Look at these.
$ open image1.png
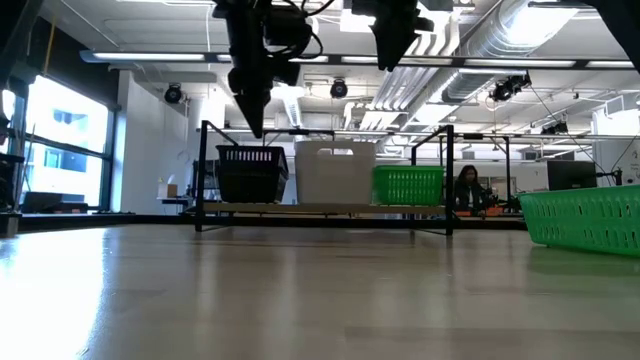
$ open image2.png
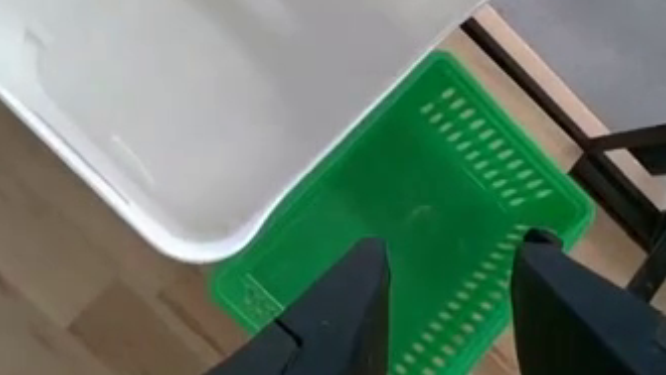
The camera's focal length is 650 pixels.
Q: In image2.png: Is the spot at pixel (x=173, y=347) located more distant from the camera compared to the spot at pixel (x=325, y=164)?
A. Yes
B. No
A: A
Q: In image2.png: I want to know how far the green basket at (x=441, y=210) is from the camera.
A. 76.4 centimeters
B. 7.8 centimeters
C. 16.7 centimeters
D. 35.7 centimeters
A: D
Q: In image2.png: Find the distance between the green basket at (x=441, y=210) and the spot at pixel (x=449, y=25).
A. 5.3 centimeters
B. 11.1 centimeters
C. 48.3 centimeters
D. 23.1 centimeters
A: B
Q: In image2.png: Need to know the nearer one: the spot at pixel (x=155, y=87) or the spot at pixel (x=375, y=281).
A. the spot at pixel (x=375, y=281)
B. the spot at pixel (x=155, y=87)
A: A
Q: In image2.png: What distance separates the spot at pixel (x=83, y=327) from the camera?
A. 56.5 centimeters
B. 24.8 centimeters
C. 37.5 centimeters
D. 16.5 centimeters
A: C
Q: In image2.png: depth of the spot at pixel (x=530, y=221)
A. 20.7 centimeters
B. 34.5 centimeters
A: B
